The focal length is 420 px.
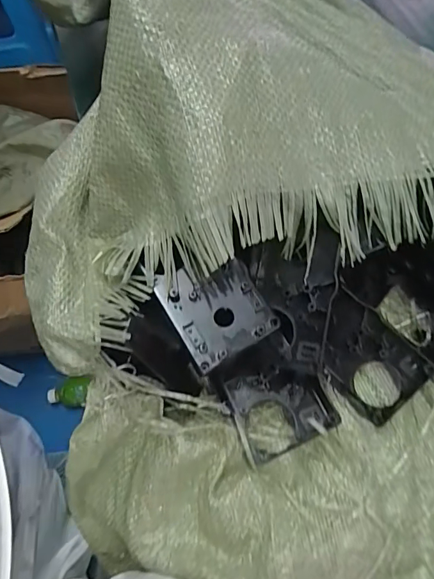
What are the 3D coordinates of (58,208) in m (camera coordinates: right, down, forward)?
(-0.102, -0.053, 0.275)

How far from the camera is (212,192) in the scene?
0.751ft

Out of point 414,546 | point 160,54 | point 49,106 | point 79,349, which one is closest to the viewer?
point 160,54

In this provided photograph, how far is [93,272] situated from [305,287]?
5.24 inches

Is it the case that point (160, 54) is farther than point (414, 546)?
No

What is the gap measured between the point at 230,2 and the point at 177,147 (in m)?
0.110

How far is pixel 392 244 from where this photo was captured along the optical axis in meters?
0.277

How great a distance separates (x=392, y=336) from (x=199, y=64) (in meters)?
0.219

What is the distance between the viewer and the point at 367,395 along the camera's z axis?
0.321 meters

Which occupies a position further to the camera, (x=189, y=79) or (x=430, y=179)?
(x=430, y=179)

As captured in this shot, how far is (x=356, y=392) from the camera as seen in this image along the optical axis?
324 millimetres

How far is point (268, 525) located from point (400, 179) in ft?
0.761

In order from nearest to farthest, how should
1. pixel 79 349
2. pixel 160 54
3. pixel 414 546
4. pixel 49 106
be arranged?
pixel 160 54, pixel 79 349, pixel 414 546, pixel 49 106

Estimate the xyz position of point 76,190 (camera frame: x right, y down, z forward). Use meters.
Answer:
(-0.091, -0.065, 0.276)

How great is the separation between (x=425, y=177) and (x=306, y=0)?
0.201 meters

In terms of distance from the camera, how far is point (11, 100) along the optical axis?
114.5 cm

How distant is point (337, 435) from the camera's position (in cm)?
29.5

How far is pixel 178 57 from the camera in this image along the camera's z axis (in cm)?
22.9

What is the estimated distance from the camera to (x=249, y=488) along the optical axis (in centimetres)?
28.3

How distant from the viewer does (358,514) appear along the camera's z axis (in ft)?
0.882

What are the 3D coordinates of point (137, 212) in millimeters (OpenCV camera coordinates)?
(-53, -51, 280)

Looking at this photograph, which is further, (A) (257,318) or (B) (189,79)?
(A) (257,318)

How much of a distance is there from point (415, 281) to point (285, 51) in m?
0.188
